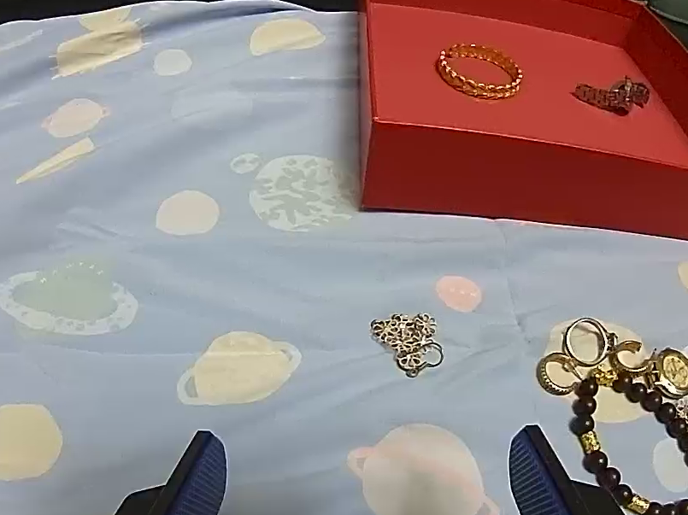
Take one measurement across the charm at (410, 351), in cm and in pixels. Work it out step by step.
Physical size ≈ 2.5 cm
Edges: (399, 313), (417, 375)
Size in pixels = √((417 - 399)² + (375 - 313)²) = 65 px
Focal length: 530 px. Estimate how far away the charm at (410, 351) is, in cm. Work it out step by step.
Depth = focal length × physical size / size in pixels = 530 × 2.5 / 65 = 20.4 cm
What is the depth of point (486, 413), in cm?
18.5
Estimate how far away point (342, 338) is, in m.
0.197
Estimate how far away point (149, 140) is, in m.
0.238
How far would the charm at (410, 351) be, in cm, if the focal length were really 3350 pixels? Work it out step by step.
Depth = focal length × physical size / size in pixels = 3350 × 2.5 / 65 = 128.8 cm
